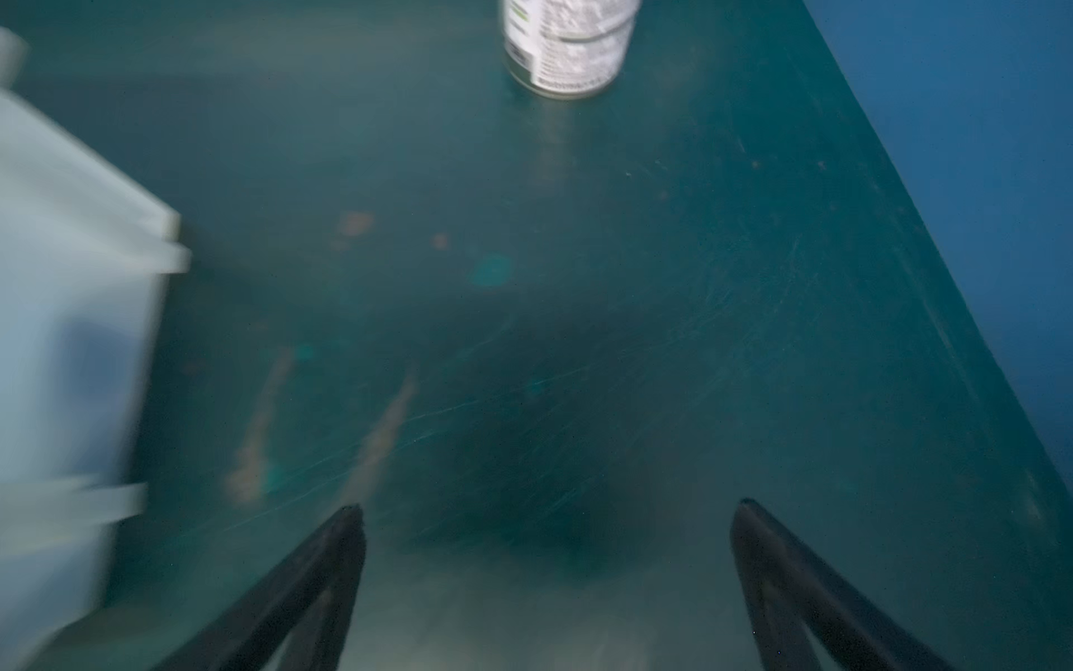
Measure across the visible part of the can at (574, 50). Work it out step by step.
Actual size ≈ 6.7 cm
Edge pixels: (504, 50), (627, 50)
Size in the image = 627 - 504 = 123 px
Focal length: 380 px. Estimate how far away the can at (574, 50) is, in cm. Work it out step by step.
Depth = focal length × actual size / size in the image = 380 × 6.7 / 123 = 20.7 cm
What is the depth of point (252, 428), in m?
0.15
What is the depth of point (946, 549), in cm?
15.5
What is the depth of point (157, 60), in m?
0.20
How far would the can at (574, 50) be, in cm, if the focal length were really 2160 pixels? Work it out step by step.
Depth = focal length × actual size / size in the image = 2160 × 6.7 / 123 = 117.7 cm
